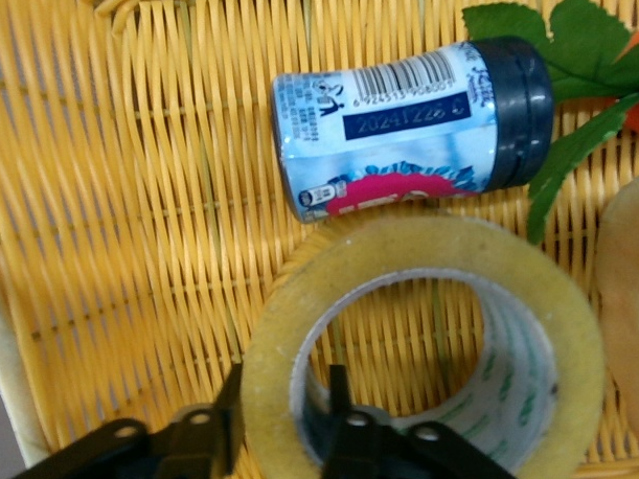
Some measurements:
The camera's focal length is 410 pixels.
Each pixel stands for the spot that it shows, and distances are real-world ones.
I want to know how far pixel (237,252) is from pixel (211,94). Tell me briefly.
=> About 62 mm apart.
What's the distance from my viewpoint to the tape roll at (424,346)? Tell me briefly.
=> About 175 mm.
